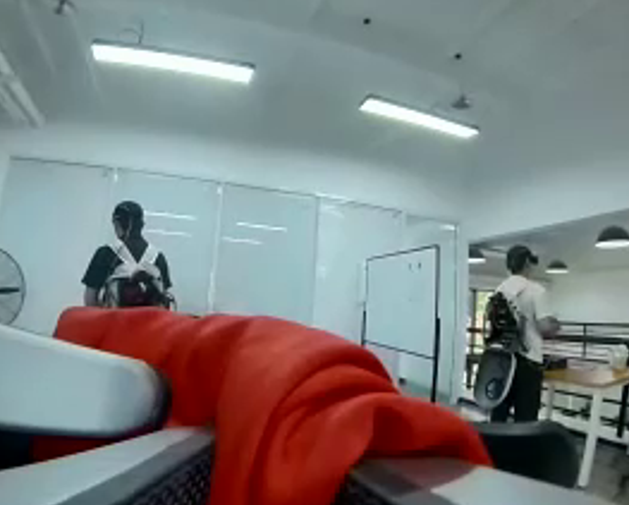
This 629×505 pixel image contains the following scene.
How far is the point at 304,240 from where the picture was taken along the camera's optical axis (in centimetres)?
409.8

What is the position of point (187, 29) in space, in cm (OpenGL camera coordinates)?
(-117.7, 218.7, -302.4)

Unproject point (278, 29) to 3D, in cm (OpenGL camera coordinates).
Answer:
(-29.0, 214.1, -312.6)

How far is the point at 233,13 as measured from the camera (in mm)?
2976

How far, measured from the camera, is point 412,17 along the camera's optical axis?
3.077 meters

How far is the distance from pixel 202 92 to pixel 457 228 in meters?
3.806

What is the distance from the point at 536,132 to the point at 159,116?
443.9 cm

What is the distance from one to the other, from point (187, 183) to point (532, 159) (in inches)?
160.46

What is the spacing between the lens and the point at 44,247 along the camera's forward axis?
9.701ft

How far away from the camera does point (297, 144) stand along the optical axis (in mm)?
4142

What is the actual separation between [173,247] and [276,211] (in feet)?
3.942

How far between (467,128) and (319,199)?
69.67 inches

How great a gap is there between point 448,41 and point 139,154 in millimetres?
3421

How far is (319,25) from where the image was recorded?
316.7cm

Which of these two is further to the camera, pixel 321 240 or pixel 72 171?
pixel 321 240

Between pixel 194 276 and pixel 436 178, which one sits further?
pixel 436 178

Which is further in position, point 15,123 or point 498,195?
point 498,195

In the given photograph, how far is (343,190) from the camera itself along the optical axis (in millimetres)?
4341

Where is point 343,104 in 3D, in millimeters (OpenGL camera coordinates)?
(379, 1789, -4210)

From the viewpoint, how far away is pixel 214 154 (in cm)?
375.5

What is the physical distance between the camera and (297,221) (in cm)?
407.9
